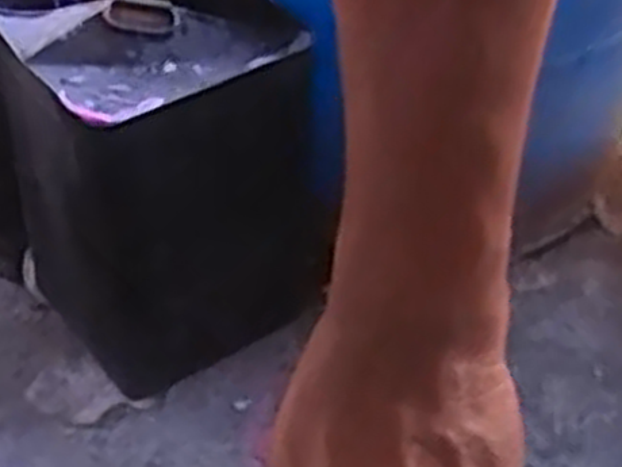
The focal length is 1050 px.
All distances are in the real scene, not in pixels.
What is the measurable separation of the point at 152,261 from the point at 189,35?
0.210m

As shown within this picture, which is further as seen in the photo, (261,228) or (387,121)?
(261,228)

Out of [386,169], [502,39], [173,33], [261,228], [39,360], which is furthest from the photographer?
[39,360]

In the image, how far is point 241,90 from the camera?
0.931 m

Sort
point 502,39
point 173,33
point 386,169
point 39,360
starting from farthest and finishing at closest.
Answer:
1. point 39,360
2. point 173,33
3. point 386,169
4. point 502,39

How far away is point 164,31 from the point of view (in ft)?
3.063

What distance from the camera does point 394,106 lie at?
33.7 centimetres

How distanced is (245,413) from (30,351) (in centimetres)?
26.1

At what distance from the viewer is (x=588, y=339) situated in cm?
115.0

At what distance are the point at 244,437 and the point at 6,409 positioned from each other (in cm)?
25.0

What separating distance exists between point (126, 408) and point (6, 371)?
0.150m

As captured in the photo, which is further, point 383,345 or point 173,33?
point 173,33

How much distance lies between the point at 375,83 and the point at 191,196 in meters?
0.645

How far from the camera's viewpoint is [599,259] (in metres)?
1.258

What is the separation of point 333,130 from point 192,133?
0.163m

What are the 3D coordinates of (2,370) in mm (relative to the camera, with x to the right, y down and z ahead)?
(-336, 149, 1129)

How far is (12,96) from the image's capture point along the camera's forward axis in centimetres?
98.0

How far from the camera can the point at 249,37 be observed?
0.941m

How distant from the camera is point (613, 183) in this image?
133.8 centimetres

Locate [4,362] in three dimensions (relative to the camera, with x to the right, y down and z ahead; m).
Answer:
(-0.337, 0.141, 1.140)

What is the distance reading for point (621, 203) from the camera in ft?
4.267

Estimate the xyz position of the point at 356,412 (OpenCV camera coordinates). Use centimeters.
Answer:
(1.5, 5.9, 34.4)
